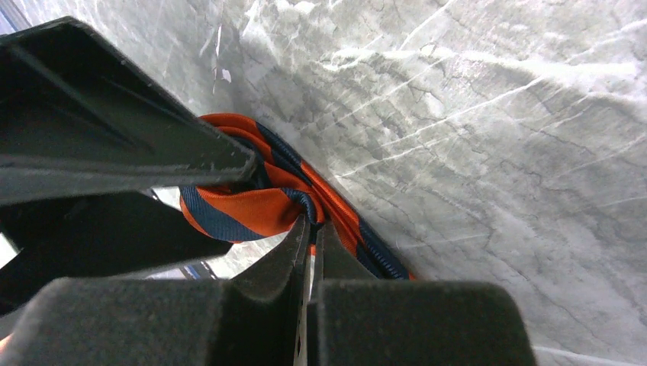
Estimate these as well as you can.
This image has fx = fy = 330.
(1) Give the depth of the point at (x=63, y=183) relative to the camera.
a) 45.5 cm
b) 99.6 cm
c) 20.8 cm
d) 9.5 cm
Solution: d)
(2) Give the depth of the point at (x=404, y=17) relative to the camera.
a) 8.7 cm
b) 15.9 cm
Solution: a)
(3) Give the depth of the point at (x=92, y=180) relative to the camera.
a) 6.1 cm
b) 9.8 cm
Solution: b)
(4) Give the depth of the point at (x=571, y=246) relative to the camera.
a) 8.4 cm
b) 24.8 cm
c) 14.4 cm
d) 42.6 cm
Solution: a)
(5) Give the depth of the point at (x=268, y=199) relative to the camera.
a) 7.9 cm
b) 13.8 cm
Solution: b)
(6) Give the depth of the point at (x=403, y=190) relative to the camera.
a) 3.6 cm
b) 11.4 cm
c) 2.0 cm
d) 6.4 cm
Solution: b)
